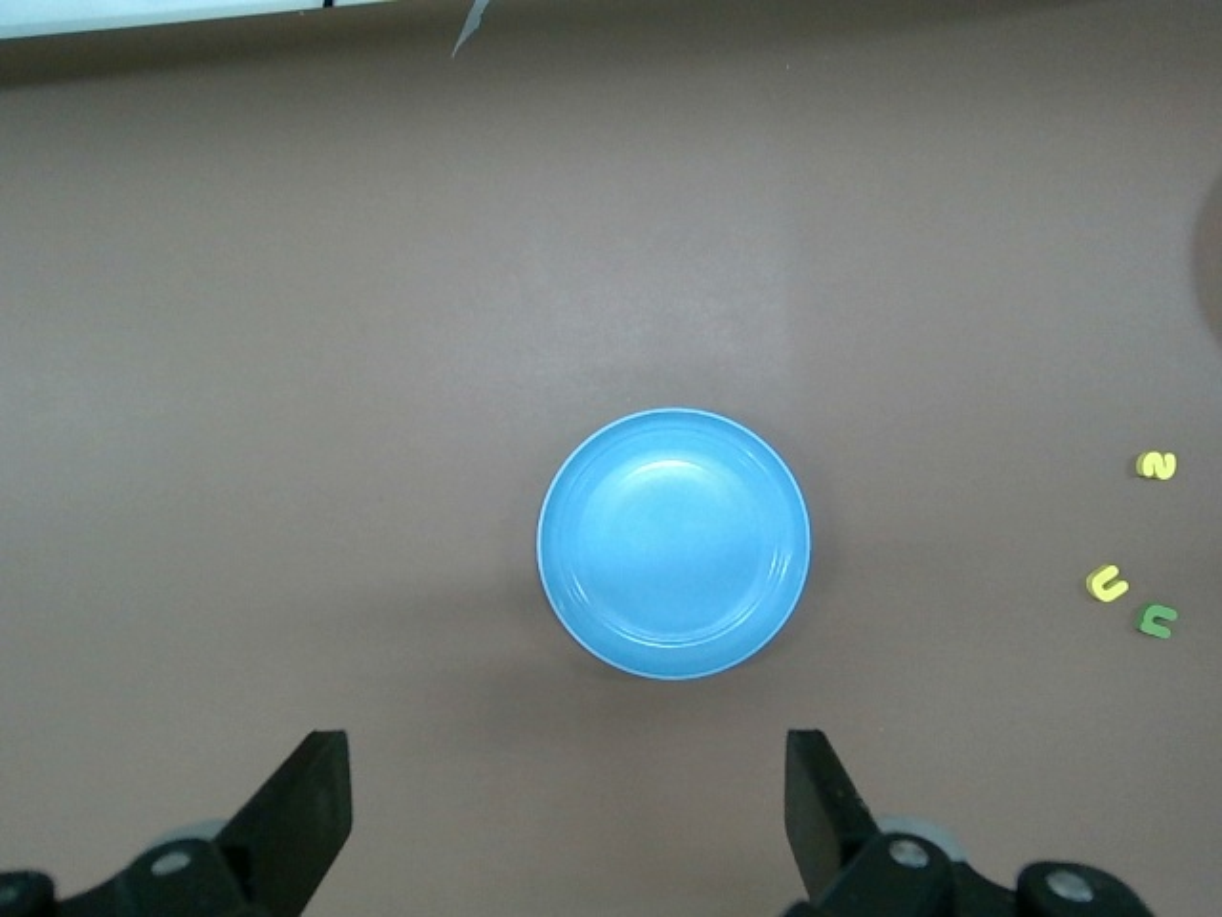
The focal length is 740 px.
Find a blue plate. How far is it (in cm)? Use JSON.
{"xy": [673, 520], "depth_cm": 55.1}
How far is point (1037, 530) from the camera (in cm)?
55.6
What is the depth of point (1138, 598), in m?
0.56
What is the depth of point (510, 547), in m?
0.56
